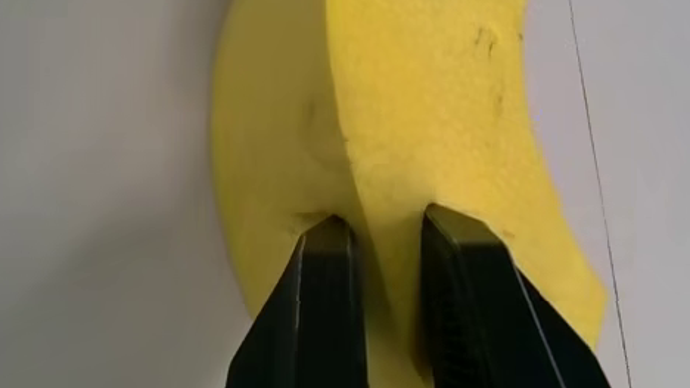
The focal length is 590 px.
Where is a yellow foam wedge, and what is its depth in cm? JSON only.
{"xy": [369, 78], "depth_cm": 9.0}
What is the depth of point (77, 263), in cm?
10.6
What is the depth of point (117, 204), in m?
0.112
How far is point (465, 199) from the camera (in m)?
0.103
